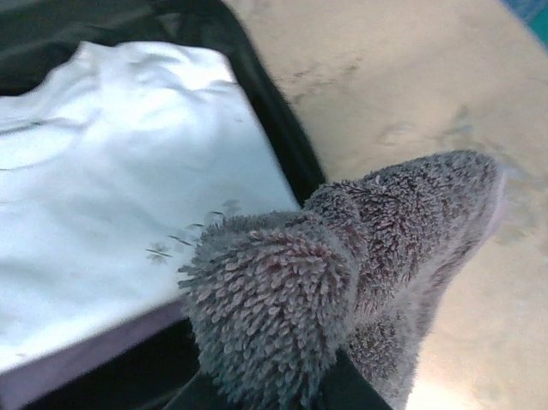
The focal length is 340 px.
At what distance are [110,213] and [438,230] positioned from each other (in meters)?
0.224

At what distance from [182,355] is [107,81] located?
0.741 feet

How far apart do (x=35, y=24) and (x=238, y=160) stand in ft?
0.725

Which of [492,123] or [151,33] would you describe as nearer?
[151,33]

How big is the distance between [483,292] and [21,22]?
1.666 ft

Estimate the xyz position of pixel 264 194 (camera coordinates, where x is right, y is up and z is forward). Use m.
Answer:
(-0.008, 0.008, 0.259)

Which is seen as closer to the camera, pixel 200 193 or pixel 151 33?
pixel 200 193

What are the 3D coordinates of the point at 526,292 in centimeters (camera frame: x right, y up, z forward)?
(26.5, -9.2, 34.6)

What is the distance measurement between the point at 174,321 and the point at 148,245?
7.2 centimetres

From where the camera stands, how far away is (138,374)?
0.246 m

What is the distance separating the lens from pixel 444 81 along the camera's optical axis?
41.4cm

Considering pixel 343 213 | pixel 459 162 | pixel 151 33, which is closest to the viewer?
pixel 343 213

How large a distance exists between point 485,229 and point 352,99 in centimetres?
29.1

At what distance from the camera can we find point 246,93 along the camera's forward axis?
30.1cm

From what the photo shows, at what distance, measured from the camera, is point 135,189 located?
0.253 metres

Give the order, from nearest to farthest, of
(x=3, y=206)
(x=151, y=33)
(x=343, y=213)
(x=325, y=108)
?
(x=343, y=213) < (x=3, y=206) < (x=151, y=33) < (x=325, y=108)

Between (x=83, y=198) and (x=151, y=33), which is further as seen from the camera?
(x=151, y=33)

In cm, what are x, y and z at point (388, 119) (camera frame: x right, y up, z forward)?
(13.6, 10.2, 39.7)

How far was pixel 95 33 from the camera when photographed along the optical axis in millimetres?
304

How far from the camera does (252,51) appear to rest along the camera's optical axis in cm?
29.4

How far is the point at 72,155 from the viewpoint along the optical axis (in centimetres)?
25.6

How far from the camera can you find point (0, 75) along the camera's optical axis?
305 millimetres

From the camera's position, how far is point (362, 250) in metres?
0.100
